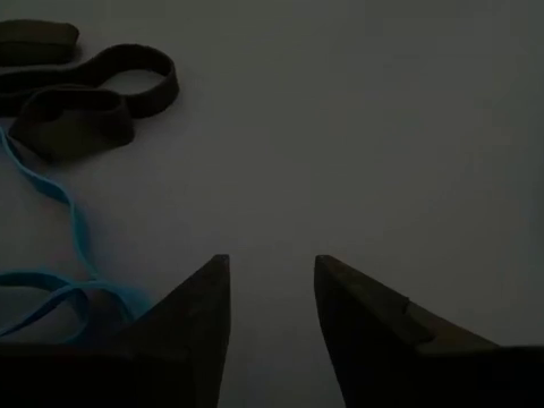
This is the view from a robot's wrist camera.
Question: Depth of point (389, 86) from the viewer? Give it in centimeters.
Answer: That's 20.1 centimeters.

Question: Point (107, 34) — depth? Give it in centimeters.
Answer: I'd estimate 21.4 centimeters.

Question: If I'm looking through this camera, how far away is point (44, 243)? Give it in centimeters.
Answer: I'd estimate 14.6 centimeters.

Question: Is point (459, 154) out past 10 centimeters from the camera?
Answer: yes

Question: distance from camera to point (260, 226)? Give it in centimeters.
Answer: 15.6 centimeters.

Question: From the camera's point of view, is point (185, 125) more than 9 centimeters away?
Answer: yes

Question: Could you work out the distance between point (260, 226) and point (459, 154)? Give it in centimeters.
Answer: About 10.1 centimeters.

